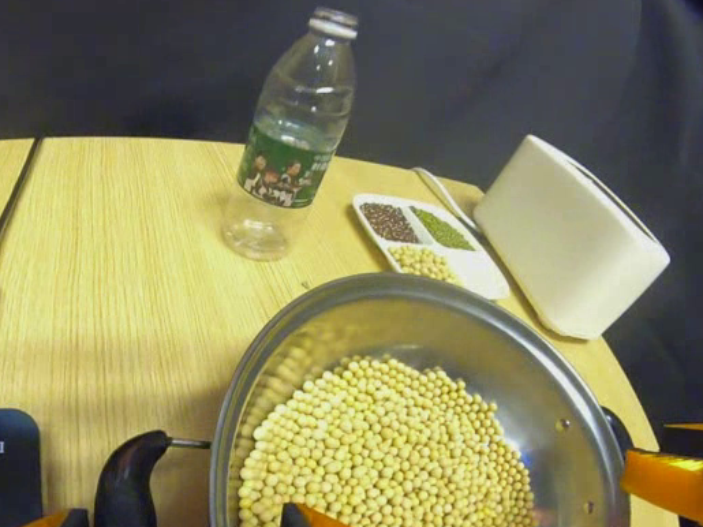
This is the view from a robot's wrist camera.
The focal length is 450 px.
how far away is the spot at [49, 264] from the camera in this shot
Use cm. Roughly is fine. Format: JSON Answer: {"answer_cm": 25}
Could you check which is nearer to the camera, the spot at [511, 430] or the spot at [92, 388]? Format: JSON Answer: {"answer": "spot at [92, 388]"}
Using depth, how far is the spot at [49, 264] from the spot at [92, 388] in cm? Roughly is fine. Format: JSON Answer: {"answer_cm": 12}
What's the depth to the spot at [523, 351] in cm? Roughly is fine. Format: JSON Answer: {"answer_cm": 29}
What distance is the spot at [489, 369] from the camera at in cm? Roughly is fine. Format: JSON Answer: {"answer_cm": 30}
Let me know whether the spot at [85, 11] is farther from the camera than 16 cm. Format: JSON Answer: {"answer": true}
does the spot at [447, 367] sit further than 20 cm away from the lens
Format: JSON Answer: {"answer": true}
